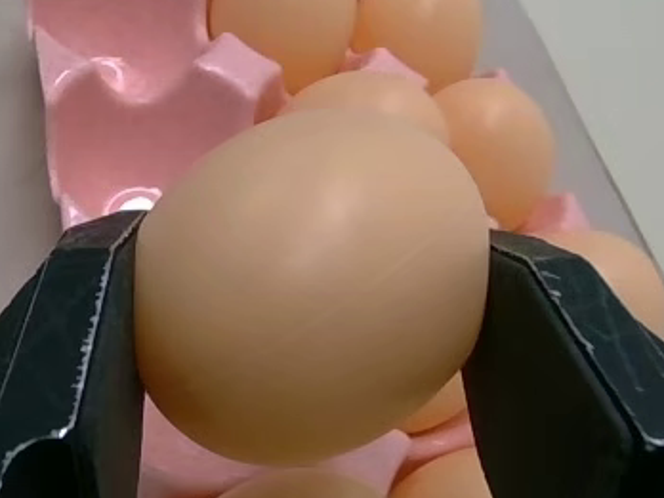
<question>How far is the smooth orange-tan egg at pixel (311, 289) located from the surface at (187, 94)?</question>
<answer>It comes to 112 mm.</answer>
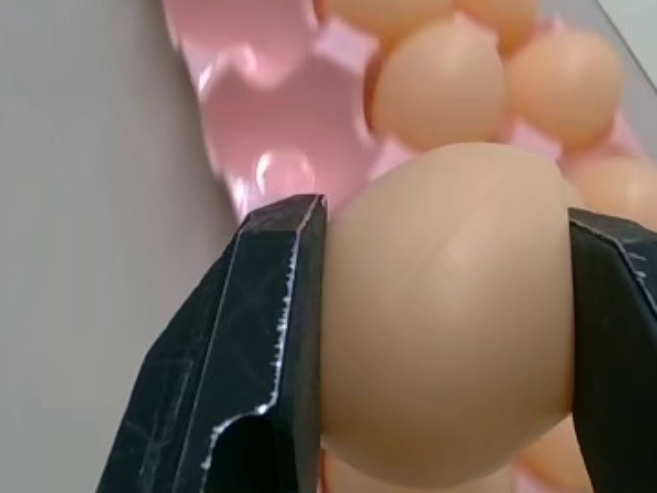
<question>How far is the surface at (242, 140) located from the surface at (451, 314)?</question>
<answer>It comes to 130 mm.</answer>
